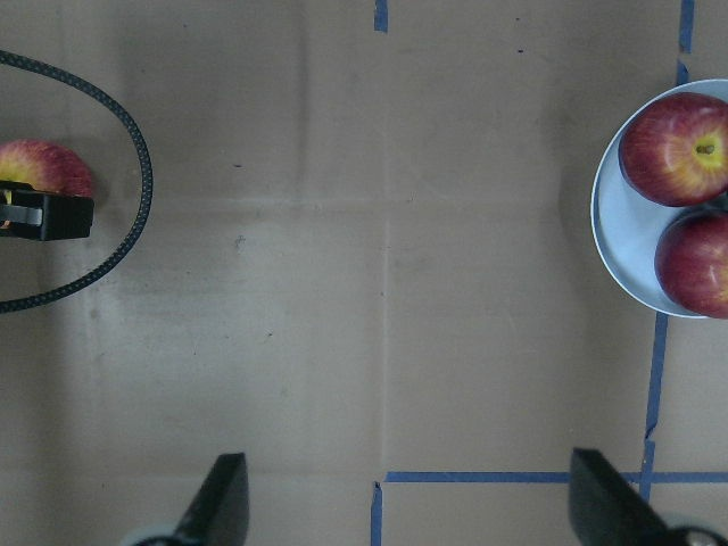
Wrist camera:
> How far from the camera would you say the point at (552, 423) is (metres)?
0.450 m
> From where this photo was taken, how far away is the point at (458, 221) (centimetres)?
42.5 cm
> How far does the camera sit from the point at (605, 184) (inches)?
16.2 in
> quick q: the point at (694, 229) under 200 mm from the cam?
No
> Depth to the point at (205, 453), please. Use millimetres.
457 mm
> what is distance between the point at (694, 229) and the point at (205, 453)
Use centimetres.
43.0 cm
